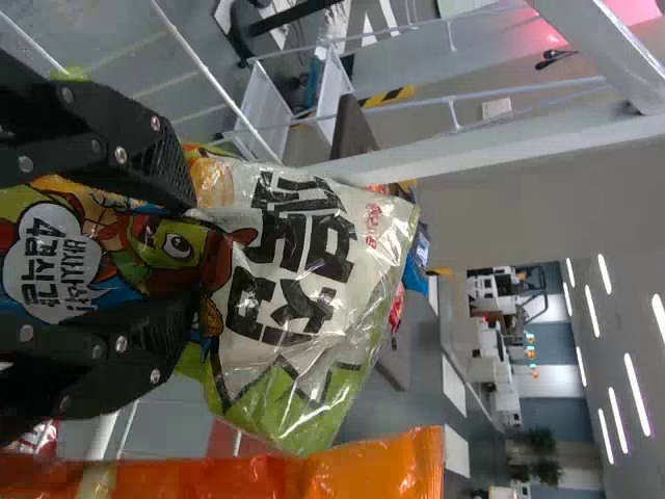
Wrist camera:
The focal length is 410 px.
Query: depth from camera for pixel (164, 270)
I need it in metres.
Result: Roughly 0.155 m.
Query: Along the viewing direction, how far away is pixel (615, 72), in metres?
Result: 0.172 m, roughly.
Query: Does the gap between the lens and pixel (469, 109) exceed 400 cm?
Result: No.
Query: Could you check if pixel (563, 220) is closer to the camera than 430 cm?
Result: Yes.
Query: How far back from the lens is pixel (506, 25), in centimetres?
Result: I'd say 187.8 cm.
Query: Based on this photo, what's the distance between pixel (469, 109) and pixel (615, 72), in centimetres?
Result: Close to 174.8 cm.
